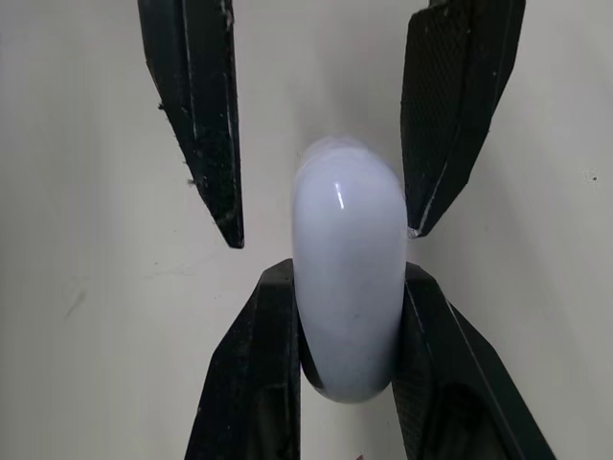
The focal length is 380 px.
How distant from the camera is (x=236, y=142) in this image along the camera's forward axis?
0.070m

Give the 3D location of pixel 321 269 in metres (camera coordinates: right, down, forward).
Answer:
(0.002, 0.006, 0.065)

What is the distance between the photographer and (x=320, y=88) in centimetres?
20.3

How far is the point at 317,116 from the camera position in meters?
0.199

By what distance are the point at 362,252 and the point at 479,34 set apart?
1.78 inches

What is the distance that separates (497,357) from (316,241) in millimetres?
36

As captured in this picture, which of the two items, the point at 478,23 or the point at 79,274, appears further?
the point at 79,274

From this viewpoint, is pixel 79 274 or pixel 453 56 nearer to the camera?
pixel 453 56

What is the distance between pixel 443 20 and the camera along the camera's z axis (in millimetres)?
71

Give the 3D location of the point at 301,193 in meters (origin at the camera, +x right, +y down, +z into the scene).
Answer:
(-0.001, -0.007, 0.068)

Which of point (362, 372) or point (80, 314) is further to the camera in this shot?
point (80, 314)

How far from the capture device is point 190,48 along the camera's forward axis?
0.063 metres

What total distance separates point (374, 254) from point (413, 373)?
2.2cm

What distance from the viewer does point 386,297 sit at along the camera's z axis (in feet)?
0.217

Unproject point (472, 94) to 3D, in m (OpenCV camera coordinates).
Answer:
(0.031, -0.026, 0.071)

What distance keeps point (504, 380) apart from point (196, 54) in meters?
0.075

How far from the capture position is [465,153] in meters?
0.076

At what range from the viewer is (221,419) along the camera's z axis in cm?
5.6

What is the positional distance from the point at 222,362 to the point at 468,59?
0.070 m

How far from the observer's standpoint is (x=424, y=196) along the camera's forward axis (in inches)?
3.10

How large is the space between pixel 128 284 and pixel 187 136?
0.451 ft
